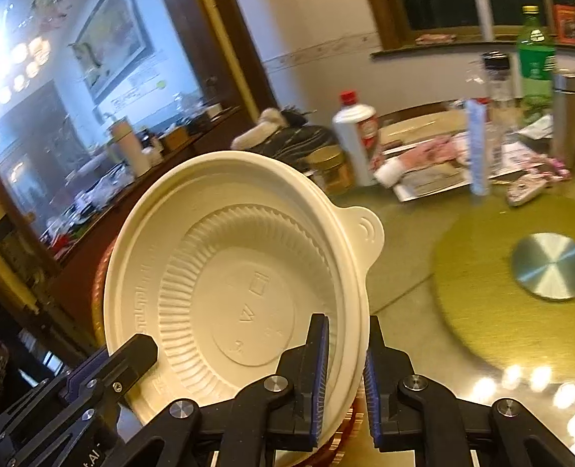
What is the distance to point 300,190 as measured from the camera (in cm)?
11.5

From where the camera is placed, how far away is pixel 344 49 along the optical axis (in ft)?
5.063

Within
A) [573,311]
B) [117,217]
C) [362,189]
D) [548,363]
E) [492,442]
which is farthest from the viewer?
[117,217]

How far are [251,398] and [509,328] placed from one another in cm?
32.0

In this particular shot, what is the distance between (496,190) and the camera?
0.431m

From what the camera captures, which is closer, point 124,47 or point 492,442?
point 492,442

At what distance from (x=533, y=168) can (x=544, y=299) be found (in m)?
0.284

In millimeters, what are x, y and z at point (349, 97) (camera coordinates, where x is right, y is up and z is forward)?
(103, 243, 506)

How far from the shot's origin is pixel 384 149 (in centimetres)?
65.7

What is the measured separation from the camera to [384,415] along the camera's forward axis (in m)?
0.065

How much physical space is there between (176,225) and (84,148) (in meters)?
3.710

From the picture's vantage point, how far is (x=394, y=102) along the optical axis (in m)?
1.590

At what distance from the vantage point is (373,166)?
0.553 metres

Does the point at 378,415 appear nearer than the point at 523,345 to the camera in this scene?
Yes

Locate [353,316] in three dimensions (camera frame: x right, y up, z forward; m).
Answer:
(0.021, -0.027, 0.095)

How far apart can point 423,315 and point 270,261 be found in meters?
0.274

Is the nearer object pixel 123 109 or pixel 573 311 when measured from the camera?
pixel 573 311

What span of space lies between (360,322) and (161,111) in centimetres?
156.3

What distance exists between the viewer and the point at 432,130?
2.372 ft

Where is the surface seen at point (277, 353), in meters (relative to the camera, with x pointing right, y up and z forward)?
(-0.006, -0.062, 0.153)

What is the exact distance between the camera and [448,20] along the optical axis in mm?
1206

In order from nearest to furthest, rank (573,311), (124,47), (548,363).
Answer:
1. (548,363)
2. (573,311)
3. (124,47)

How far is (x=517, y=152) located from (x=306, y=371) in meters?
0.643
